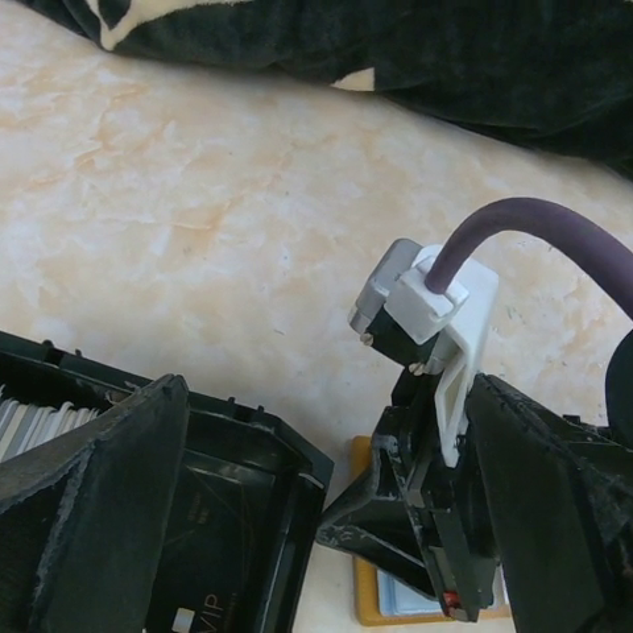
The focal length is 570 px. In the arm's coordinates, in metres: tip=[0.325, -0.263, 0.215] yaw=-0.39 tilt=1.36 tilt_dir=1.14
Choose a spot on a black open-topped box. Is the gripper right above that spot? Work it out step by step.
Black open-topped box: pixel (251, 482)
Spot straight below the gripper: (257, 513)
Offset right in the image ≈ -0.005 m
Offset up in the image ≈ 0.016 m
Image right, in the arm's axes = (cos(yaw), sin(yaw)) = (cos(-0.39), sin(-0.39)) = (0.925, -0.380)
Image up, in the arm's axes = (-sin(yaw), cos(yaw)) = (0.380, 0.925)
Move = offset right · image right + offset up · image up = -0.005 · (0.925, -0.380) + 0.016 · (0.380, 0.925) = (0.001, 0.017) m
New position = tip + move = (0.325, -0.263) + (0.001, 0.017) = (0.326, -0.246) m
Distance to move = √(0.001² + 0.017²) = 0.017 m
Lined up (within 0.02 m)? 0.017 < 0.02, so yes
